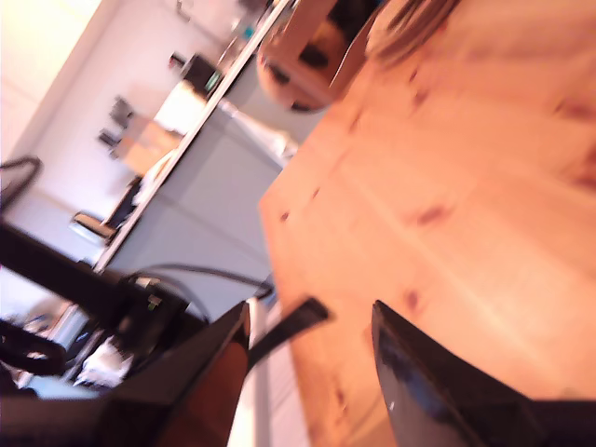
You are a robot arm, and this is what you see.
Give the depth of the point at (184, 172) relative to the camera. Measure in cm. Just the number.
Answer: 210.4
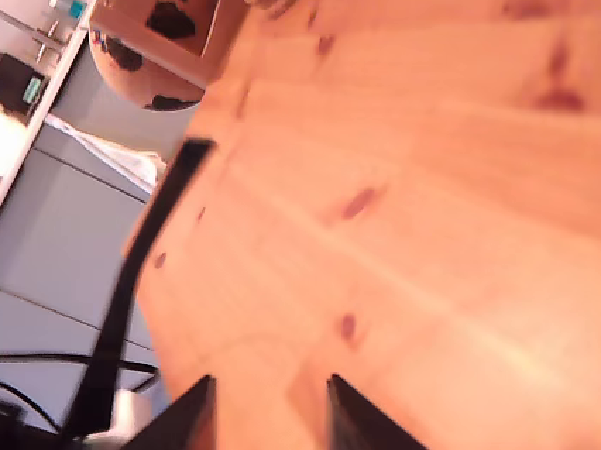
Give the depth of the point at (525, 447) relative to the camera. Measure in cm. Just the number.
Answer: 22.1
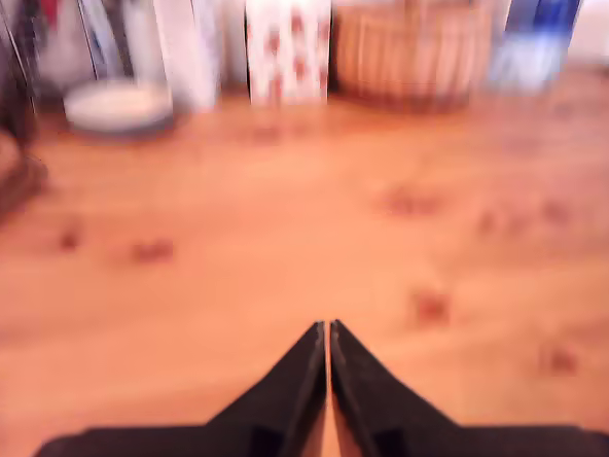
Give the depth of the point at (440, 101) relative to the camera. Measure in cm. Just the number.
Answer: 63.6
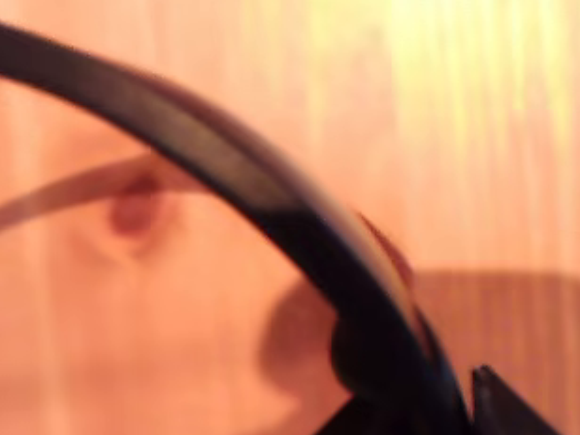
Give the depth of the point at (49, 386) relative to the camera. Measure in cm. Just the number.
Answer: 20.8
